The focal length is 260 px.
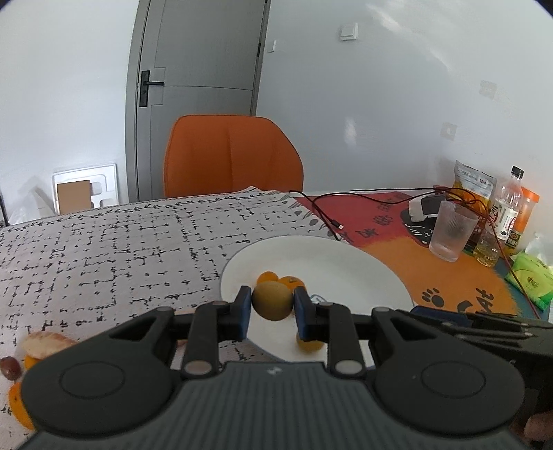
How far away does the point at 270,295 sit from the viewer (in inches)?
5.26

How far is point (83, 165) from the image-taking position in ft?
4.104

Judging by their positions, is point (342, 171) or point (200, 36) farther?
point (200, 36)

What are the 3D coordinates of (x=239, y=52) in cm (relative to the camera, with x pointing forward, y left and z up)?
(140.1, 23.3, 118.7)

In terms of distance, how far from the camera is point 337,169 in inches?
43.02

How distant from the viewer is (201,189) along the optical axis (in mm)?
714

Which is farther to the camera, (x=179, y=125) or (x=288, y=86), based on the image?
(x=288, y=86)

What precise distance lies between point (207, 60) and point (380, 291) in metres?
1.660

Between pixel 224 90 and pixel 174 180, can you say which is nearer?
pixel 174 180

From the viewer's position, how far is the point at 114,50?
1.010 m

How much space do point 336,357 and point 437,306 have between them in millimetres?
329

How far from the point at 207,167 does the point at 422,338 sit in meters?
0.734

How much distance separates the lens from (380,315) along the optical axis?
3.61 inches

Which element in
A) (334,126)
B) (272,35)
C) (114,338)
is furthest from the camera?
(272,35)

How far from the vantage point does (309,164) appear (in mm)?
1263

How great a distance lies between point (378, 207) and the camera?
24.58 inches

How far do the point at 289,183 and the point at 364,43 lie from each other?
693 mm

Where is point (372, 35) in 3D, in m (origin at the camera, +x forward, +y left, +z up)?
(0.754, -0.393, 0.783)

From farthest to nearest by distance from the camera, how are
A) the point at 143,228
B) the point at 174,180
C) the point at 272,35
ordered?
the point at 272,35
the point at 174,180
the point at 143,228

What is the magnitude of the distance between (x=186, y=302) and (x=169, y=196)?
0.443 metres

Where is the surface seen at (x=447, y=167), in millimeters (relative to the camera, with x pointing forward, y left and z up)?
(655, -543, 200)

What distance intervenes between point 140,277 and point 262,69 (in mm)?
1693

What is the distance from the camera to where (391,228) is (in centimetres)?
51.7
